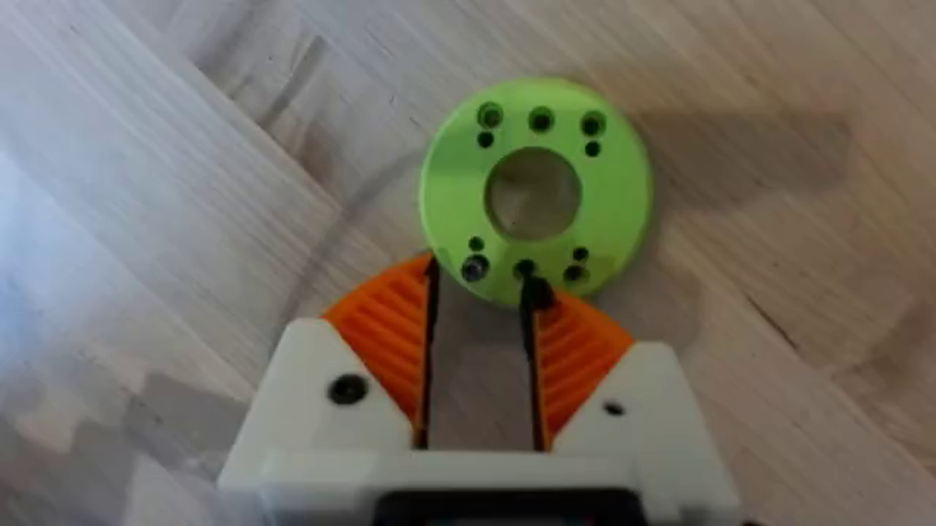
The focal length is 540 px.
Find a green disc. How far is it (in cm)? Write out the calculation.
Position in the image: (534, 114)
Edges: (419, 206), (648, 173)
Size in pixels = sqrt((648 - 419)^2 + (206 - 173)^2) = 231 px
True size ≈ 8.7 cm
Distance = focal length * true size / size in pixels = 540 * 8.7 / 231 = 20.3 cm
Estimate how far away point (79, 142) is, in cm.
23.5
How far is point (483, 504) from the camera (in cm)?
10.5
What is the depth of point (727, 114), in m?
0.21
